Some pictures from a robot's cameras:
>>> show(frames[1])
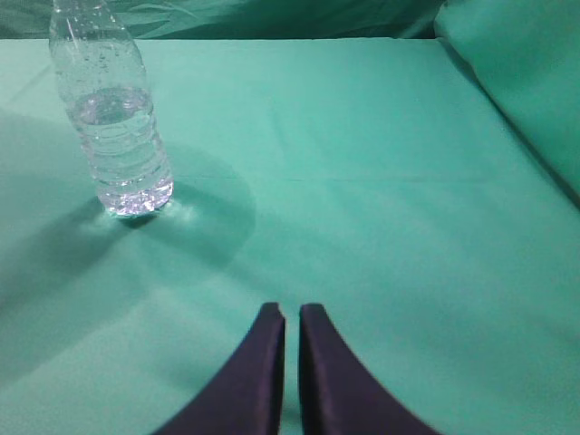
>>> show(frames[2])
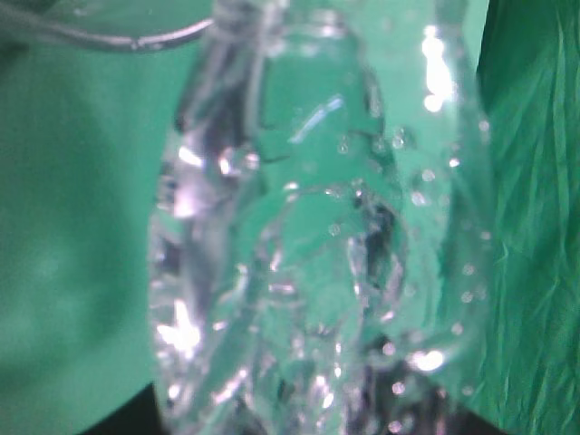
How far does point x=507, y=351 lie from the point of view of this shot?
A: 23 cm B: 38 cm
B: 38 cm
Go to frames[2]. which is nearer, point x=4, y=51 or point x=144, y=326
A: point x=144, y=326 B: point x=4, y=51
B: point x=4, y=51
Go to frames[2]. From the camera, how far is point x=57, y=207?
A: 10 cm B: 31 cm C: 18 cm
C: 18 cm
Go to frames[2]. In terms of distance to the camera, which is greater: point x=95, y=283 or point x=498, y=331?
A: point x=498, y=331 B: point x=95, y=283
A: point x=498, y=331
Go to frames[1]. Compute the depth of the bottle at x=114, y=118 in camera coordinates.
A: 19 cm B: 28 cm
B: 28 cm
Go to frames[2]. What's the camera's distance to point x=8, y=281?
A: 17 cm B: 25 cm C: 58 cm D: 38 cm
A: 17 cm
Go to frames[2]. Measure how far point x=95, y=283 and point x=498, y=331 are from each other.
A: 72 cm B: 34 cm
B: 34 cm
